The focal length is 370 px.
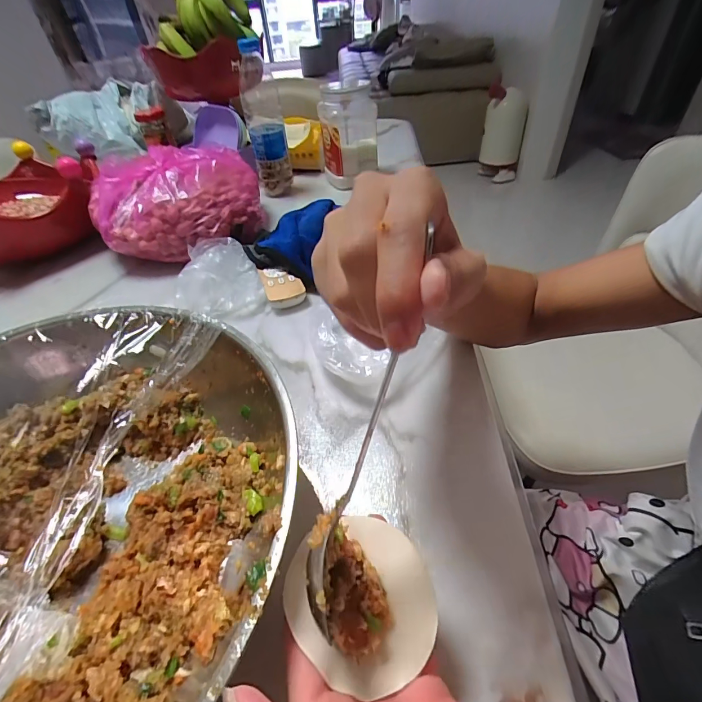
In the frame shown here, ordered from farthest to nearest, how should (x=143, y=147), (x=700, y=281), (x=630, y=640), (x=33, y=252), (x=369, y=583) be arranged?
(x=143, y=147), (x=33, y=252), (x=630, y=640), (x=700, y=281), (x=369, y=583)

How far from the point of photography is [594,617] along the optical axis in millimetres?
418

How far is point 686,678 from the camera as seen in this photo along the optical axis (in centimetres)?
31.1

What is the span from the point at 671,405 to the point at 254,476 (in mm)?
700

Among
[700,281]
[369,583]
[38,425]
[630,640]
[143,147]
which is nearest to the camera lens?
[369,583]

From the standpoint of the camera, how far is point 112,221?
19.34 inches

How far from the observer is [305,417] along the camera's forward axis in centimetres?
34.7

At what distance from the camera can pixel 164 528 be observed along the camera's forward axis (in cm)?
24.5

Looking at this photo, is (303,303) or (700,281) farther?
(303,303)

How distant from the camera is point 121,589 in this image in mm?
229

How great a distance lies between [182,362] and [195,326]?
31 mm

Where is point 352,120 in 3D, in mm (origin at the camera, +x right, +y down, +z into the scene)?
(2, -391, 634)

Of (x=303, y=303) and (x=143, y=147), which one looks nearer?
(x=303, y=303)

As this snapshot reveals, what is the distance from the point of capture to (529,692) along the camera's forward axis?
0.196 m

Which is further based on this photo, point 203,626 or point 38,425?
point 38,425

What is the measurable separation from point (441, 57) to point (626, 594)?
283.3 centimetres

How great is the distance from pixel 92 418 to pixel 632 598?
0.548 metres

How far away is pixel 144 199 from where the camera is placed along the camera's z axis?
0.493 meters

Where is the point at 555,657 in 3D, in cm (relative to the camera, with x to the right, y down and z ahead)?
(11.3, 17.0, 20.7)

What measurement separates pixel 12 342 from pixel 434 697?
387 mm

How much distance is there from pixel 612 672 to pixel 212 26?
105.6 centimetres

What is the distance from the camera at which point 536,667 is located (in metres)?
0.204

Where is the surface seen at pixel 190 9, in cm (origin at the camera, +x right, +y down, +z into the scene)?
(-27.2, -58.0, 63.6)
